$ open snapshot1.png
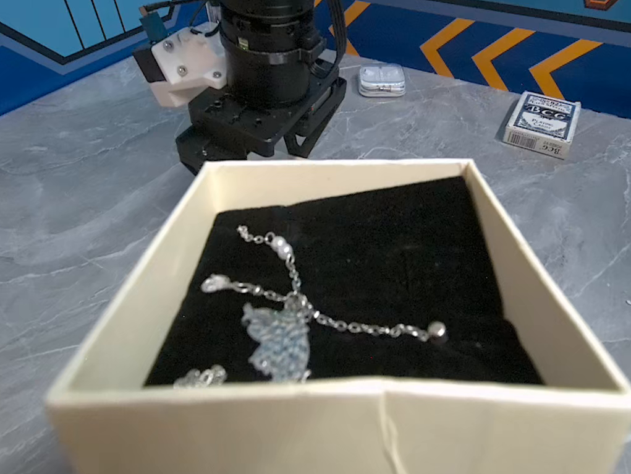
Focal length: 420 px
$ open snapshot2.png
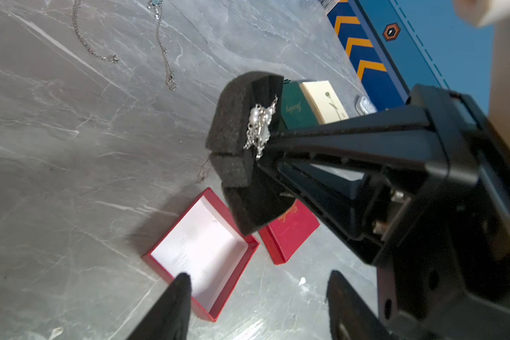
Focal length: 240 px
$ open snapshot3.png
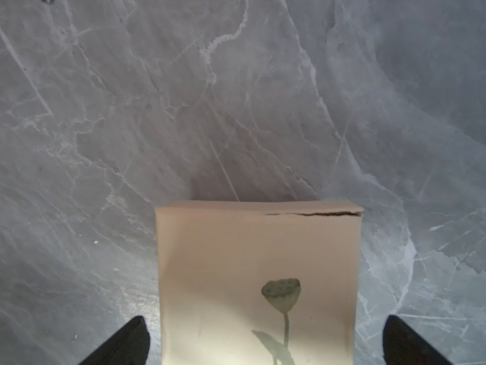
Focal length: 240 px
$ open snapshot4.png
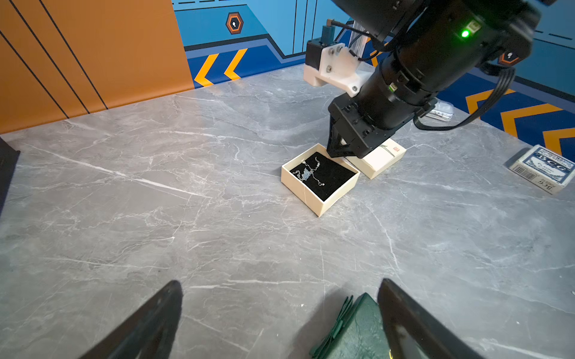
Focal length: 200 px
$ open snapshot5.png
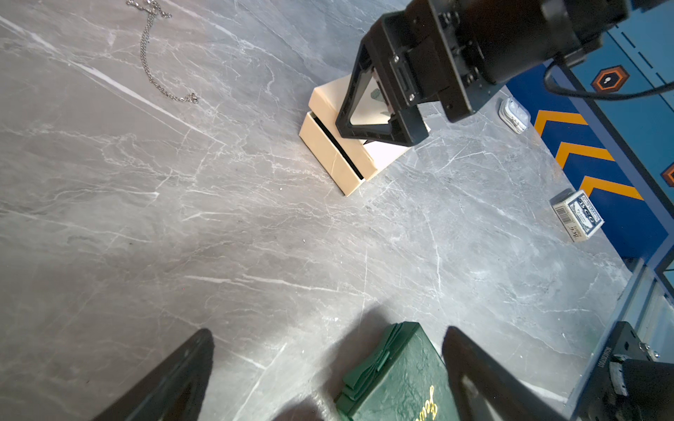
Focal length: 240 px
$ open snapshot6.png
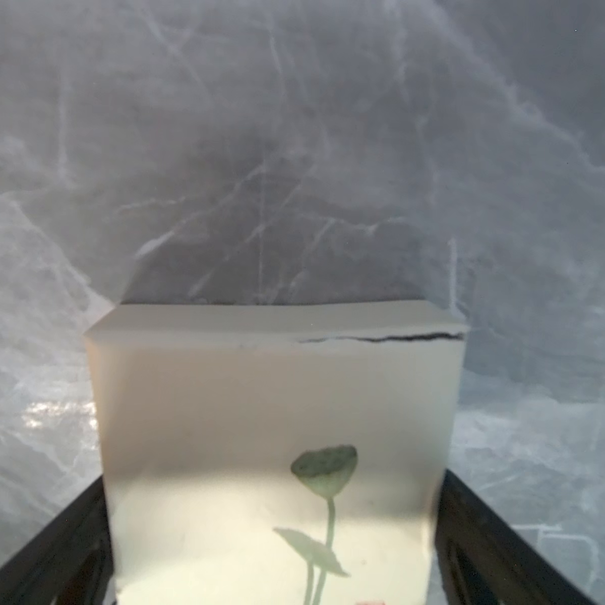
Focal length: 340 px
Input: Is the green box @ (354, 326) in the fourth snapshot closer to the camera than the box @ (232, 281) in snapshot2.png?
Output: yes
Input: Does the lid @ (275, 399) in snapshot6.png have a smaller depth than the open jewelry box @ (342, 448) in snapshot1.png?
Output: no
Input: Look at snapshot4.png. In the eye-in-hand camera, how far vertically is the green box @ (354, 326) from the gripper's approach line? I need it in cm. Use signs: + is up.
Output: -10.4
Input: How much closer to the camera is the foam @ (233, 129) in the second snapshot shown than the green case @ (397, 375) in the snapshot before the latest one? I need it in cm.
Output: 7.6
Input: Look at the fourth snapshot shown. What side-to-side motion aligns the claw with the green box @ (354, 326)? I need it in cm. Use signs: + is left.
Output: -6.5
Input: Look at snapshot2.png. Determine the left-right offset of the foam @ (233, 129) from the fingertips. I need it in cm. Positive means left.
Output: +1.1
